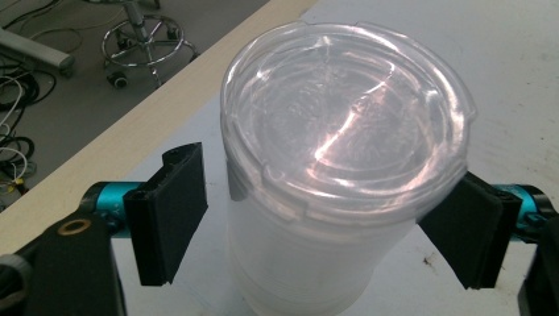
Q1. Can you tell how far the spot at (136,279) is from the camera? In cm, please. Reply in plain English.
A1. It's roughly 20.5 centimeters from the lens.

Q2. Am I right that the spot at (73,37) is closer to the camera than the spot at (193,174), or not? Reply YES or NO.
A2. NO

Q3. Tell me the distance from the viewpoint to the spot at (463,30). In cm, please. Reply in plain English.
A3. The camera is 38.1 centimeters from the spot at (463,30).

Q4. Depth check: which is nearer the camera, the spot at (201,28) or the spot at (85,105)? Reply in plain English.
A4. The spot at (85,105) is in front.

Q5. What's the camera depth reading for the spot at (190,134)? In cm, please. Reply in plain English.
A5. The spot at (190,134) sits about 27.3 centimeters away.

